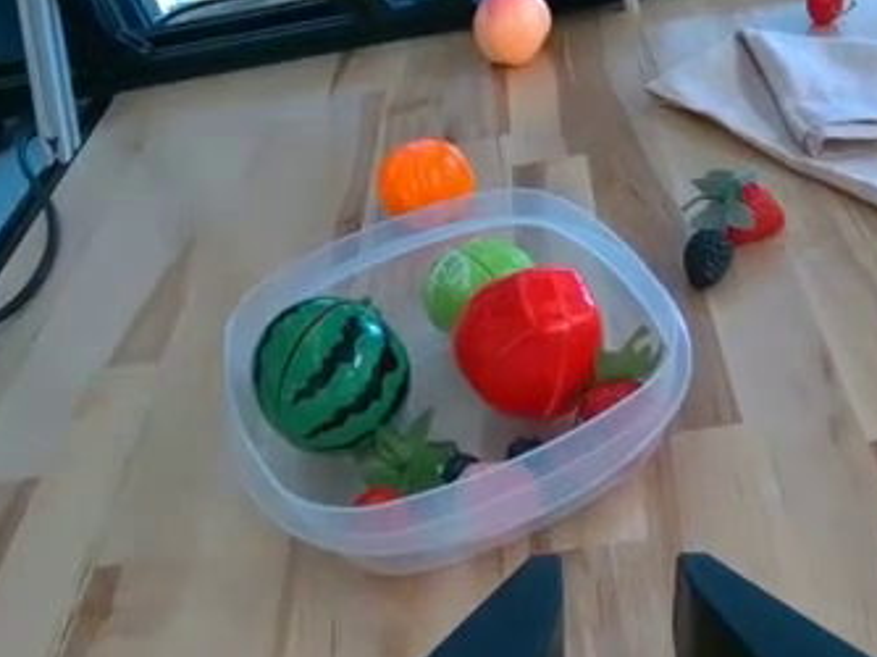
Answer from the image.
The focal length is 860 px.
Operator: The striped melon at (332,363) width? A rough figure will do. Answer in a sentence.
Robot: A gripper closing on the striped melon at (332,363) needs an opening of about 5 cm.
